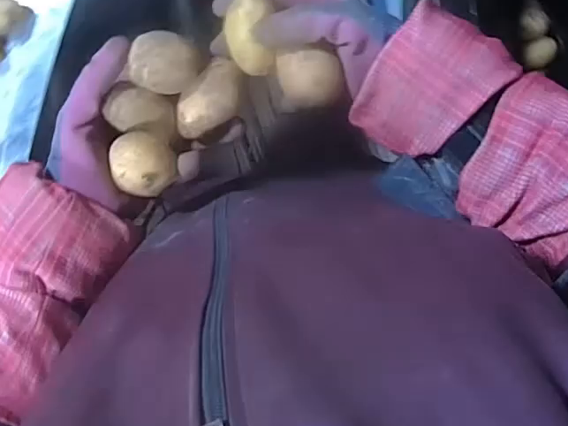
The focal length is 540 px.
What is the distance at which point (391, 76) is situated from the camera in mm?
332

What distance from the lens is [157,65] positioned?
0.334 metres

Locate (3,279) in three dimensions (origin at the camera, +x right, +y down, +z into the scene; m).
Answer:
(-0.175, 0.047, 0.308)

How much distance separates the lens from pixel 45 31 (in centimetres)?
38.7

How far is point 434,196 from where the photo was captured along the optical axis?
34.6 centimetres

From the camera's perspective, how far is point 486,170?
315 millimetres

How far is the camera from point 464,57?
1.022 ft

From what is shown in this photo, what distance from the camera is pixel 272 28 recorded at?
1.098 feet

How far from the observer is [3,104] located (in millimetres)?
451

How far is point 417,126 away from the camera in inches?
13.17
